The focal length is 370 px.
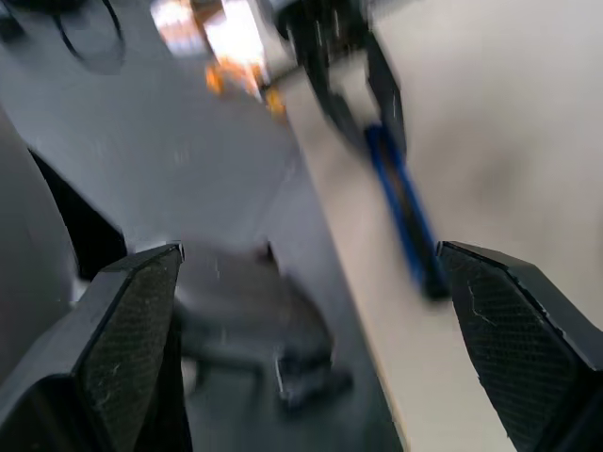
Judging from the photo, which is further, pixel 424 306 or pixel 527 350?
pixel 424 306

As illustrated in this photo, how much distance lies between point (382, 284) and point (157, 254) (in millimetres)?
123

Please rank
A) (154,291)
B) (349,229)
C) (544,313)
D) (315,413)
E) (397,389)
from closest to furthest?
(544,313) → (154,291) → (397,389) → (349,229) → (315,413)

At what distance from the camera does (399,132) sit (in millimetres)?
202

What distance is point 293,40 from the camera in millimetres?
197

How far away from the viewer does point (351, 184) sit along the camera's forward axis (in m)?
0.219

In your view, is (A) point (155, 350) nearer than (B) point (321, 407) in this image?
Yes

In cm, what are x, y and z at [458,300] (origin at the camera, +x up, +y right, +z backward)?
(-1.9, 4.1, -9.3)

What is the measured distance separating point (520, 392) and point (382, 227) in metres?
0.133

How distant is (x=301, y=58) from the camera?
204mm

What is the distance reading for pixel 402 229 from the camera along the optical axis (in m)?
0.188

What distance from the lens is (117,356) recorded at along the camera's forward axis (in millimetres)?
65

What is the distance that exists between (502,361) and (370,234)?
12.7 cm

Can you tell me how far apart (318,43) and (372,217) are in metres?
0.097

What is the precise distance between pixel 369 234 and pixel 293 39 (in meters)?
0.111

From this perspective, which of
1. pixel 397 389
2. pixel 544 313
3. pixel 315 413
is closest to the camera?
pixel 544 313

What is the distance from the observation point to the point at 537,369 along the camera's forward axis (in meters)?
0.064

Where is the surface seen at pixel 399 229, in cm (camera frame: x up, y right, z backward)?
(-0.3, 5.3, -19.1)

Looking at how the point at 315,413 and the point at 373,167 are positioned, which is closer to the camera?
the point at 373,167

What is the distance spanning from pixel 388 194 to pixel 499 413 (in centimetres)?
13.6

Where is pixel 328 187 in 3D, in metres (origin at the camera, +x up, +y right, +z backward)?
(0.022, 0.020, -0.224)

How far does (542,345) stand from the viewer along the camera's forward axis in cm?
6.3

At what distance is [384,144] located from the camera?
208 millimetres
